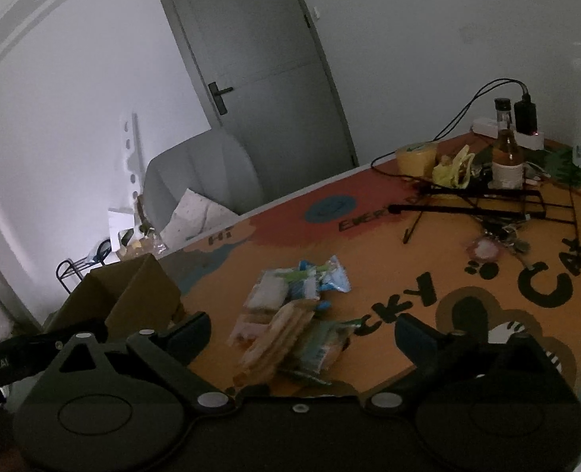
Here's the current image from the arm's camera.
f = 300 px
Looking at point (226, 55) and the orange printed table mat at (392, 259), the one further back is point (226, 55).
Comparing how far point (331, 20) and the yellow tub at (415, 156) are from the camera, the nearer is the yellow tub at (415, 156).
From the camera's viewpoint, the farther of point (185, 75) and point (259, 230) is point (185, 75).
